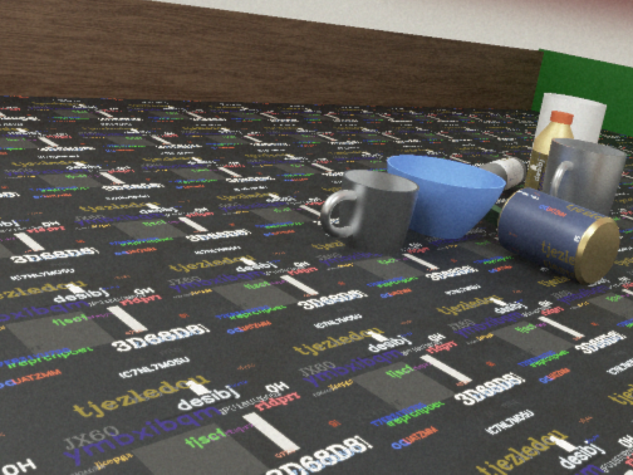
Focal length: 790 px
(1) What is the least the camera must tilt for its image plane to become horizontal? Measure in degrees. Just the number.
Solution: 72
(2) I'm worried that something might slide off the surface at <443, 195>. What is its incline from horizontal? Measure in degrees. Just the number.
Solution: 73
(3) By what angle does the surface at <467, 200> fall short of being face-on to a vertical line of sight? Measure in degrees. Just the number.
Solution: 71
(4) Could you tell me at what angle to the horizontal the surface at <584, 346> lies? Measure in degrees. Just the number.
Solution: 0
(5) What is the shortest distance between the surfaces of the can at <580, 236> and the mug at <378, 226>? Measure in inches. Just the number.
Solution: 4
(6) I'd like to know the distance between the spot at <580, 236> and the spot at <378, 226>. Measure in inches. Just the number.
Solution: 8
